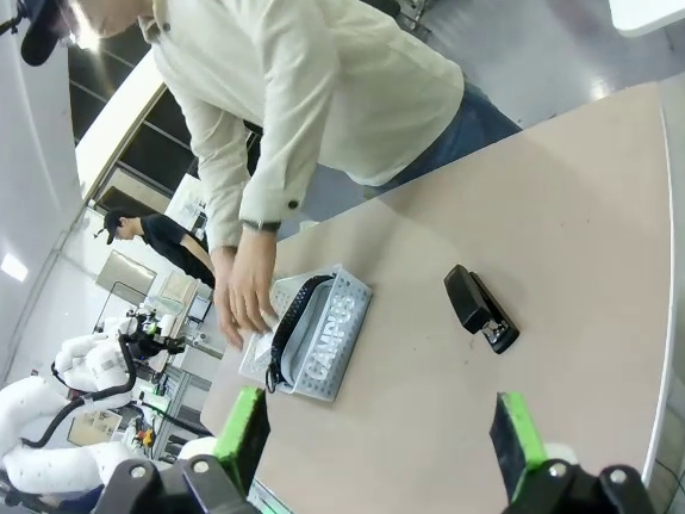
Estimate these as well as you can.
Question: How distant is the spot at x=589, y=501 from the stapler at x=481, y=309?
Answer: 0.33 m

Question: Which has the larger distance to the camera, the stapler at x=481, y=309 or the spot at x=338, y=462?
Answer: The spot at x=338, y=462

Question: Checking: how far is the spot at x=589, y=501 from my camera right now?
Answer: 0.08 m

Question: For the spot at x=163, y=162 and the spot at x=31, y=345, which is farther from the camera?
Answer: The spot at x=163, y=162

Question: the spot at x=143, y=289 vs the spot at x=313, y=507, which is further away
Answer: The spot at x=143, y=289

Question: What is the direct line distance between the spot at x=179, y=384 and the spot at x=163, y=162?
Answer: 4.86 m

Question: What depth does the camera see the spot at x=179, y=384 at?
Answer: 2.46 m

